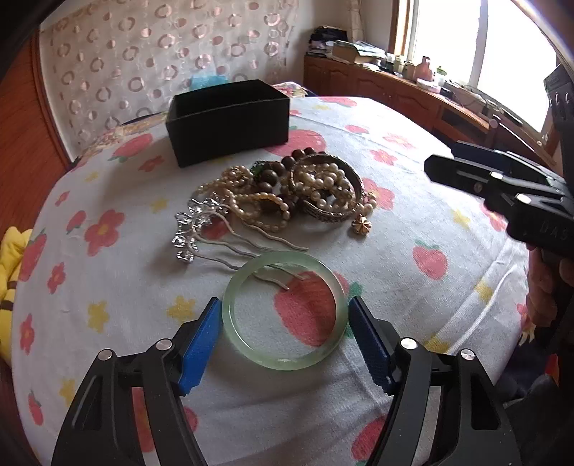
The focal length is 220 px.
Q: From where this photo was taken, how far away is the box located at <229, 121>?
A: 18.9 centimetres
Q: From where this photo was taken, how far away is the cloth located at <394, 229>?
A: 16.4 centimetres
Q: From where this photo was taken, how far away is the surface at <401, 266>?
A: 14.3 centimetres
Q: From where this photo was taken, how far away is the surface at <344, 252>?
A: 15.0 centimetres
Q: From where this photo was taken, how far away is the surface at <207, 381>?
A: 9.7 centimetres
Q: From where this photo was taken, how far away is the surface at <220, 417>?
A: 8.5 centimetres
